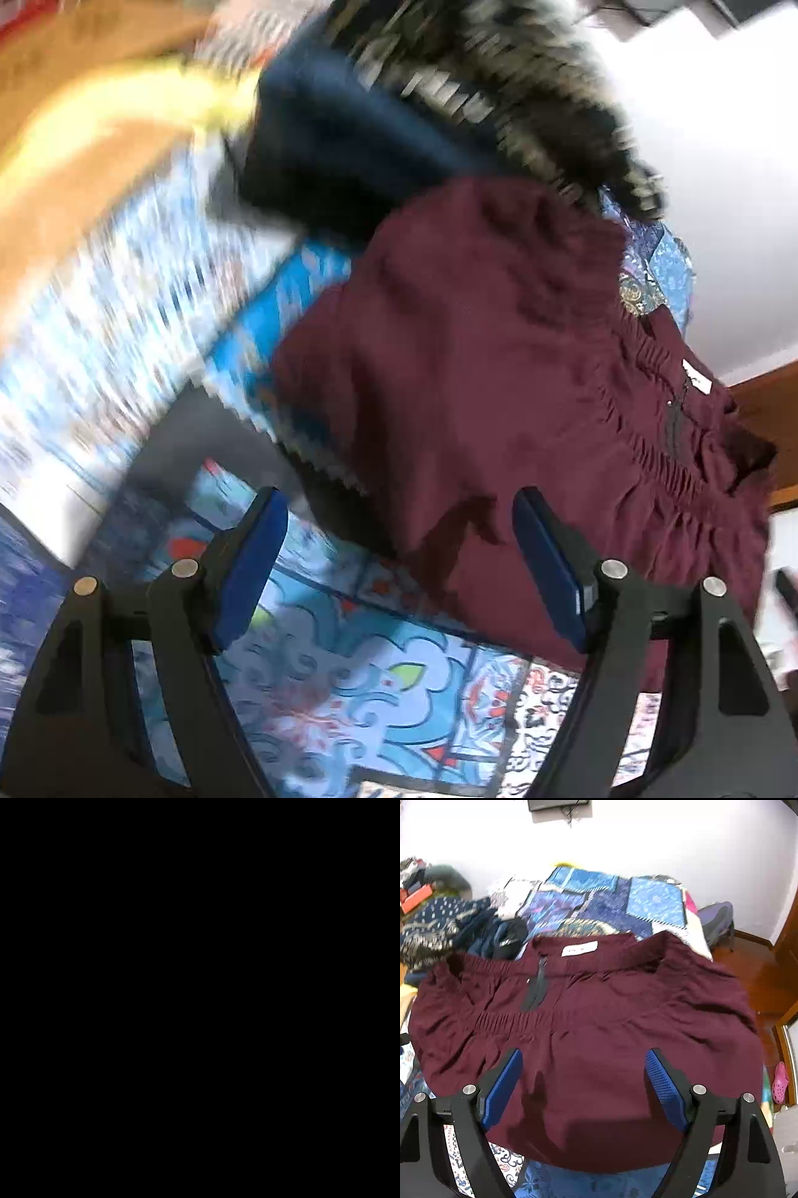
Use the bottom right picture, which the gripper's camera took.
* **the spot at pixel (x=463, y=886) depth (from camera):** 1.075m
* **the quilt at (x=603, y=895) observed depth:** 0.532m
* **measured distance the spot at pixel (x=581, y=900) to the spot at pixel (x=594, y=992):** 0.394m
